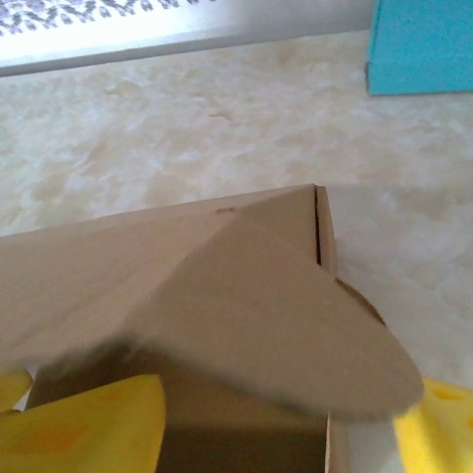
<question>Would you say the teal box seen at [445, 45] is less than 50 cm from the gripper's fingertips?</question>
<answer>yes</answer>
